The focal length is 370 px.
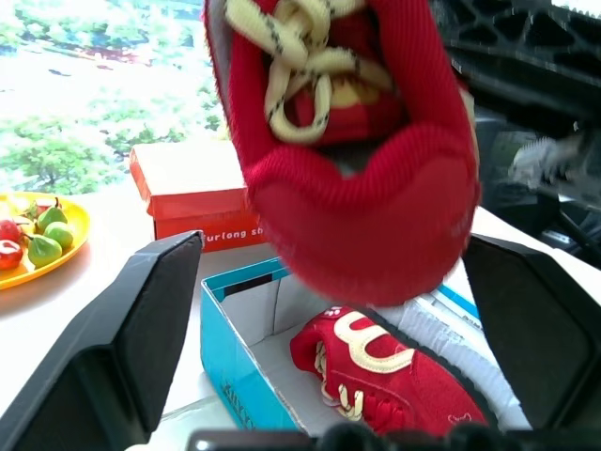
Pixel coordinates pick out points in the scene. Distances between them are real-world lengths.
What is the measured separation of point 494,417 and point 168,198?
1.149 ft

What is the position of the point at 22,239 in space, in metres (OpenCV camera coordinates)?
(-0.310, 0.014, 0.407)

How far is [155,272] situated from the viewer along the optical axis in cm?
7.4

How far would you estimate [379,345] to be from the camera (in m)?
0.285

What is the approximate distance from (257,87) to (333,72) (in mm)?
17

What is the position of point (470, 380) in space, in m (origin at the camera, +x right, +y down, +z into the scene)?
(0.119, 0.107, 0.257)

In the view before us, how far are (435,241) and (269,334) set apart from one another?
0.290 meters

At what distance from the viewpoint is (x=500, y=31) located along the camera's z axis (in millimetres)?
85

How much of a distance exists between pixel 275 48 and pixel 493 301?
0.245ft

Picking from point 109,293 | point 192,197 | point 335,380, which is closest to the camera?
point 109,293

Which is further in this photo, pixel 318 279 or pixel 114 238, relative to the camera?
pixel 114 238

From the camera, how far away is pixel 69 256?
41.0cm

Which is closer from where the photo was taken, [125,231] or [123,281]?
[123,281]

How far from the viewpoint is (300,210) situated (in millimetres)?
77

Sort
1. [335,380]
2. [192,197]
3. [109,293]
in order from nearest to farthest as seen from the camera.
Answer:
[109,293], [335,380], [192,197]

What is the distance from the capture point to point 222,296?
0.297 metres

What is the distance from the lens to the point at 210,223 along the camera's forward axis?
438mm

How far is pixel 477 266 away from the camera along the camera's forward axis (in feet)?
0.304

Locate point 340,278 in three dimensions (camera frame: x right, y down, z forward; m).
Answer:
(0.009, 0.011, 0.082)

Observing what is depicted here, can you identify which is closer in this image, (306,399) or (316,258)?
(316,258)

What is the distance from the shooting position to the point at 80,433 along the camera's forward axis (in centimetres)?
5.7

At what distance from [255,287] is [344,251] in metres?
0.244

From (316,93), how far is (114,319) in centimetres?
6.0
